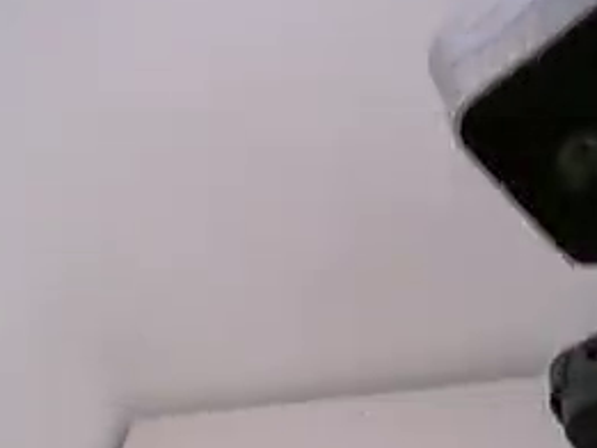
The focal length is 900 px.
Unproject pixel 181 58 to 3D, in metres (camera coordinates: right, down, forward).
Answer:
(-0.114, -0.158, 0.880)

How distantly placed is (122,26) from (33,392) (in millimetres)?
358

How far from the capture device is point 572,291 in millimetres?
936

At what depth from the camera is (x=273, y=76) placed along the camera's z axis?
882mm

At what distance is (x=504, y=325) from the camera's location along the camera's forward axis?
3.126 feet

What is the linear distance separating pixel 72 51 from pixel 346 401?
18.19 inches

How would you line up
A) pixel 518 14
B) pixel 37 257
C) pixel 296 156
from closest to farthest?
1. pixel 518 14
2. pixel 37 257
3. pixel 296 156

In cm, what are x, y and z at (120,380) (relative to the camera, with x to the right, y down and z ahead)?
(-20.1, 17.6, 98.3)

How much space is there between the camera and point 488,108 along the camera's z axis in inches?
4.84

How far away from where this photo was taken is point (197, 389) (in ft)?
3.274

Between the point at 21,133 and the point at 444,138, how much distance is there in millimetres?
408

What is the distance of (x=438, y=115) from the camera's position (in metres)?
0.887

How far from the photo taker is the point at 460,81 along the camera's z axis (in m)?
0.125

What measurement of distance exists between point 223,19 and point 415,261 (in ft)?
1.009

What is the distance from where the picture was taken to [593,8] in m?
0.119

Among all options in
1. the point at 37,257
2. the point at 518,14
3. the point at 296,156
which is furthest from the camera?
the point at 296,156

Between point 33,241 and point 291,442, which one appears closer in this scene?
point 33,241

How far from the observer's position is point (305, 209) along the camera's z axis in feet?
3.030

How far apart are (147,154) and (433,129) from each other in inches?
11.16

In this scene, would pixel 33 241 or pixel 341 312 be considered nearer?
pixel 33 241

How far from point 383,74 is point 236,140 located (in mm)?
155

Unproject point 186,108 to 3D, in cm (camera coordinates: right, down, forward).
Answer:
(-11.2, -11.2, 89.6)
